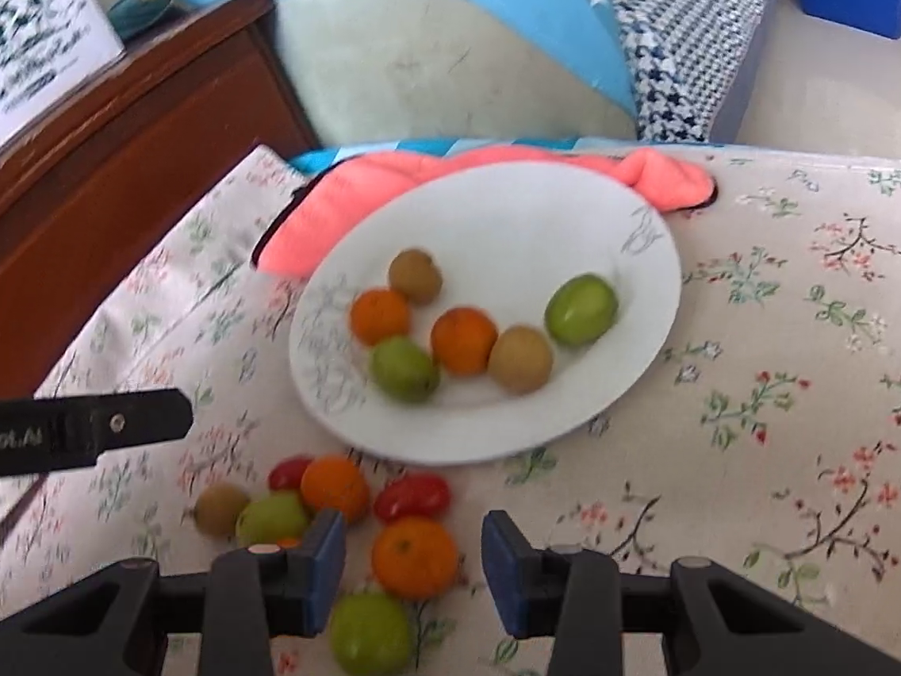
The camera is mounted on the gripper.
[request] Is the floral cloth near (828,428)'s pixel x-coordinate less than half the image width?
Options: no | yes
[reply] no
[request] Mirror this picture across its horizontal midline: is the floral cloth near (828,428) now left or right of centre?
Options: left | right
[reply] right
